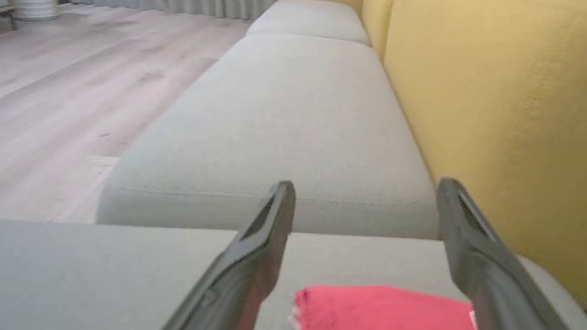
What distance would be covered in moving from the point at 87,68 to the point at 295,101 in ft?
5.561

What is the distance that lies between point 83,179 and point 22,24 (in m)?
2.359

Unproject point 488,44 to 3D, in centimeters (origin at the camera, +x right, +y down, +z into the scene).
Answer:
(29.9, -18.7, 50.0)

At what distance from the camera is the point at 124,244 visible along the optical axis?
1.387 ft

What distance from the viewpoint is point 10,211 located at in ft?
3.509

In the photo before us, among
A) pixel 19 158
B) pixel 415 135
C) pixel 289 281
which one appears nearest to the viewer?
pixel 289 281

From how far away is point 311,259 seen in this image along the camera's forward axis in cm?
40.2

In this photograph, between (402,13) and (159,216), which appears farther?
(402,13)

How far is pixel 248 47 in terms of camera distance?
1.230m

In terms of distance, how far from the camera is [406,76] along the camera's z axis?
978 millimetres

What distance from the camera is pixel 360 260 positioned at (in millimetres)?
401

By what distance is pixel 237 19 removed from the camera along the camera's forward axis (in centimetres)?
352.3

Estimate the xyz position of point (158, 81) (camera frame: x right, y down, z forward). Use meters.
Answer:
(-0.673, -0.426, 1.950)

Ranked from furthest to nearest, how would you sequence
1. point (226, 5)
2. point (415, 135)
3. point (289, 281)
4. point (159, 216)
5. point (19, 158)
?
point (226, 5) → point (19, 158) → point (415, 135) → point (159, 216) → point (289, 281)

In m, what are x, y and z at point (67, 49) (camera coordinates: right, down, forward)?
(-1.327, -0.688, 2.348)

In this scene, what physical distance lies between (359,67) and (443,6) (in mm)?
382

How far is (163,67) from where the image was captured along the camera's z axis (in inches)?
84.38

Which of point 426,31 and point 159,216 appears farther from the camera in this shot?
point 426,31

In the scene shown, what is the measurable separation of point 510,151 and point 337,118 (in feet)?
1.235

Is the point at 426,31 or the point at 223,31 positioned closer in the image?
the point at 426,31

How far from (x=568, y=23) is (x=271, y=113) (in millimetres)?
534

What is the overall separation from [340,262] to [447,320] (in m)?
0.153

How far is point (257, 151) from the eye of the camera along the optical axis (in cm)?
63.2
